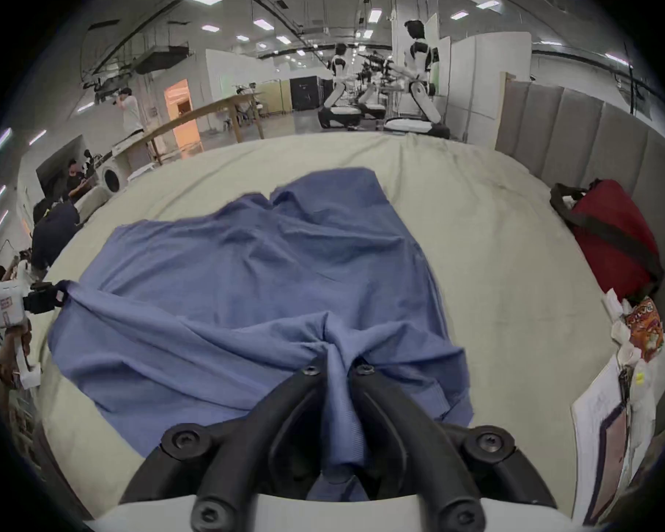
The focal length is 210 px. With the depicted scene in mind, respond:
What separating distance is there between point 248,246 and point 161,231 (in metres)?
0.211

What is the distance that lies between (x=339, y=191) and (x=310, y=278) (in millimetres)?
137

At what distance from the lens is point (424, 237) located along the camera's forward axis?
0.221 meters

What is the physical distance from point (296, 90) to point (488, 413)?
8.437m

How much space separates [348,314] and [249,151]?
669mm

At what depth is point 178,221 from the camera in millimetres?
278

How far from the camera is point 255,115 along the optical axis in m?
1.730

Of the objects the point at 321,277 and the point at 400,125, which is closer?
the point at 321,277

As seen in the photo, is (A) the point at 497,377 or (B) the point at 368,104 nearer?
(A) the point at 497,377

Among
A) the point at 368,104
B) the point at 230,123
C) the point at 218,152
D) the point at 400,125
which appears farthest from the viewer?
the point at 230,123

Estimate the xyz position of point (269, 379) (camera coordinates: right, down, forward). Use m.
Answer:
(-0.039, 0.069, 0.111)

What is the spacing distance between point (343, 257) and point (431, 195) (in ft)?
0.715

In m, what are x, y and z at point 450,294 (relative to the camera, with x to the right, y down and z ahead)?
(0.106, 0.025, 0.166)

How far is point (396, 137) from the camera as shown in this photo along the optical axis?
0.600 metres

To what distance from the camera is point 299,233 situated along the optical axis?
0.632ft

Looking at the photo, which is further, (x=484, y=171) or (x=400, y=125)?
(x=400, y=125)

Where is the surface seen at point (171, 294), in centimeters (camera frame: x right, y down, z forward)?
(-15.3, 2.6, 15.7)

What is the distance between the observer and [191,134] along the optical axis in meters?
4.927

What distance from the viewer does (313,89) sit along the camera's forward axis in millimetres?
5606

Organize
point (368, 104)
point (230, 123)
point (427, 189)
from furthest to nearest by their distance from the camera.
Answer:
point (230, 123)
point (368, 104)
point (427, 189)

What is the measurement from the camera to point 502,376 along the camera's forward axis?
108 millimetres

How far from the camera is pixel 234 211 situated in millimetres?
240

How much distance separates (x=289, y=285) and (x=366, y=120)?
4.404 metres
